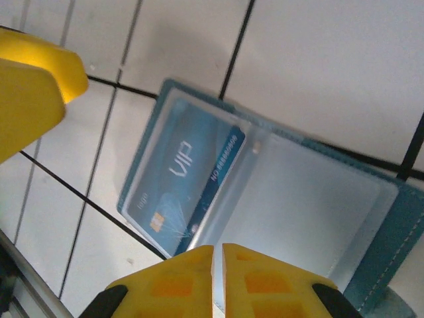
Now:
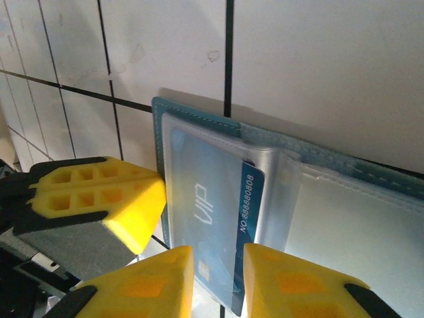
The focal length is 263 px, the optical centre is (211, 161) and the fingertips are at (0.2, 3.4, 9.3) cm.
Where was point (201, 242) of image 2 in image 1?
[166, 194]
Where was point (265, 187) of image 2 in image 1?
[243, 147]
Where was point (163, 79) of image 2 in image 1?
[173, 73]
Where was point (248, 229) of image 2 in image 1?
[218, 178]
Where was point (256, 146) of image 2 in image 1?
[244, 119]
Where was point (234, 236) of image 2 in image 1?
[204, 184]
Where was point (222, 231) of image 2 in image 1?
[192, 182]
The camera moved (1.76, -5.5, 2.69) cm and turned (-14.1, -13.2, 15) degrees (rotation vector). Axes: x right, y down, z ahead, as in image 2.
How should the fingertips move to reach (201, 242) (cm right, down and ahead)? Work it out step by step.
Same point in image 1: (166, 194)
Lens distortion: small
Corrected for the turn = (166, 194) rotated by (14.1, 13.2, -15) degrees = (228, 132)
Disparity in y = 132 - 242 = -110 px
Pixels from centre = 132 - 161 = -29 px
Depth = (focal length · move down - pixels from centre · move ahead) / disparity = (263 · (-5.5) - (-29) · 2.69) / (-110) = (-1446.5 - (-78.01)) / (-110) = -1368.49 / (-110) = 12.4 cm
Right of the camera = (x - centre x) · depth / focal length = (201 - 211) · 12.4 / 263 = -0.5 cm
Down from the camera = (y - centre y) · depth / focal length = (242 - 161) · 12.4 / 263 = 3.8 cm
Offset = (right, down, depth) - fingertips = (-0.5, 3.8, 12.4) - (0.2, 3.4, 9.3) = (-0.7, 0.4, 3.1) cm
Would the fingertips close on that exact spot? no
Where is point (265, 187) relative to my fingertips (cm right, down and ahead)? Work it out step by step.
Same point in image 1: (243, 147)
Lens distortion: small
Corrected for the turn = (243, 147) rotated by (14.1, 13.2, -15) degrees = (296, 60)
Disparity in y = 60 - 187 = -127 px
Pixels from centre = 60 - 161 = -101 px
Depth = (focal length · move down - pixels from centre · move ahead) / disparity = (263 · (-5.5) - (-101) · 2.69) / (-127) = (-1446.5 - (-271.69)) / (-127) = -1174.81 / (-127) = 9.3 cm
Right of the camera = (x - centre x) · depth / focal length = (265 - 211) · 9.3 / 263 = 1.9 cm
Down from the camera = (y - centre y) · depth / focal length = (187 - 161) · 9.3 / 263 = 0.9 cm
Offset = (right, down, depth) - fingertips = (1.9, 0.9, 9.3) - (0.2, 3.4, 9.3) = (1.7, -2.5, 0.0) cm
Would the fingertips close on that exact spot? no
